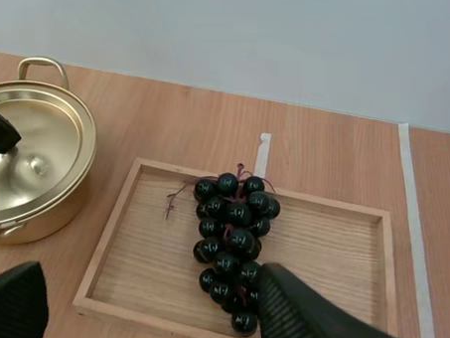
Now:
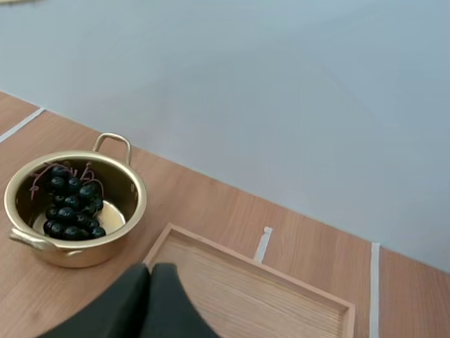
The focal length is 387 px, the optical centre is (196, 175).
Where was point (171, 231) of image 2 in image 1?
[141, 167]
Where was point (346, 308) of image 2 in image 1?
[378, 218]
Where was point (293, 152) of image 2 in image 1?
[280, 28]
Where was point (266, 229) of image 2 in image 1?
[263, 136]
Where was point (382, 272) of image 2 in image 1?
[417, 160]
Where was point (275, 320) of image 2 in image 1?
[291, 252]
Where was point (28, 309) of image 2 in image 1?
out of view
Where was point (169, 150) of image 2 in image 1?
[124, 62]
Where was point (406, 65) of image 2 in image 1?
out of view
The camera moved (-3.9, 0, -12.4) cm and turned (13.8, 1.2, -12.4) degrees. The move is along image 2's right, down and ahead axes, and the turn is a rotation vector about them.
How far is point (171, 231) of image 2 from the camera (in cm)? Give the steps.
In image 1: (141, 167)
Lens distortion: small
Corrected for the turn = (141, 167) rotated by (-13.8, -1.2, 12.4) degrees = (124, 248)
Shift in x = 124 - 171 = -47 px
Pixels from centre = 124 - 196 = -72 px
Depth = (focal length * move right - pixels from centre * move ahead) / shift = (387 * (-3.9) - (-72) * (-12.4)) / (-47) = (-1509.3 - 892.8) / (-47) = -2402.1 / (-47) = 51.1 cm
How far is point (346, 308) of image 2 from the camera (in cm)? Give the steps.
In image 1: (378, 218)
Lens distortion: small
Corrected for the turn = (378, 218) rotated by (-13.8, -1.2, 12.4) degrees = (356, 356)
Shift in y = 356 - 308 = 48 px
Pixels from centre = 356 - 175 = 181 px
Depth = (focal length * move down - pixels from centre * move ahead) / shift = (387 * 0 - 181 * (-12.4)) / 48 = (0 - (-2244.4)) / 48 = 2244.4 / 48 = 46.8 cm
